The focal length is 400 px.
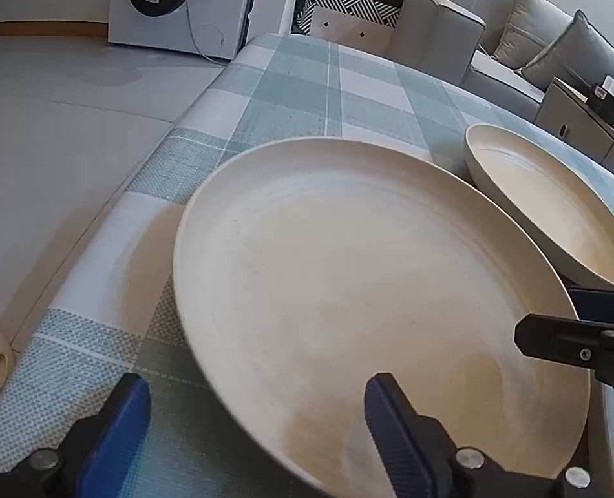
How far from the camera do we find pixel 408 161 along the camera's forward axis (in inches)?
9.00

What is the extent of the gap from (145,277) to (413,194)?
0.513 ft

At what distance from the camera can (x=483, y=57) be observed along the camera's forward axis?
1471 millimetres

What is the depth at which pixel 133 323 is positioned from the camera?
135 mm

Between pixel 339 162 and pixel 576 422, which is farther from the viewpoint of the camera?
pixel 339 162

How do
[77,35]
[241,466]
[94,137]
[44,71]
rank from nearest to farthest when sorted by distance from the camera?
[241,466] → [94,137] → [44,71] → [77,35]

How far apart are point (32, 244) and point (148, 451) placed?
0.773m

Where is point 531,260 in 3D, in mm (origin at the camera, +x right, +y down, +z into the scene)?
(130, 5, 202)

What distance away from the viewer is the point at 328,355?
0.486 feet

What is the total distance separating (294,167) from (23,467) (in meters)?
0.179

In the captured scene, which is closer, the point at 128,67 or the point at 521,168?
the point at 521,168

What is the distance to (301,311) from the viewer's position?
0.159m

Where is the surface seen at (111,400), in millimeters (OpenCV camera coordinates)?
(-51, 40, 90)

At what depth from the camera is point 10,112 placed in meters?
0.979

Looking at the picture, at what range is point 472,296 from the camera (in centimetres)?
19.5

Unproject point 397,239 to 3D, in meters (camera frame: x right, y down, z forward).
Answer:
(0.048, -0.005, 0.206)

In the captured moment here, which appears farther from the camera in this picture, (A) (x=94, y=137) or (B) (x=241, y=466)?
(A) (x=94, y=137)

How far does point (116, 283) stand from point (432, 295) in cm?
14.4

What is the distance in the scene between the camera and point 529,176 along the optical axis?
1.096 ft

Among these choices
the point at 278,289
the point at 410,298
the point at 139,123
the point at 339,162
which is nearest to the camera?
the point at 278,289

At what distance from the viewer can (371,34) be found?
6.146 feet

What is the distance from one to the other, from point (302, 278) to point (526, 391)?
120 mm

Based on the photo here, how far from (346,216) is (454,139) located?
21.3cm
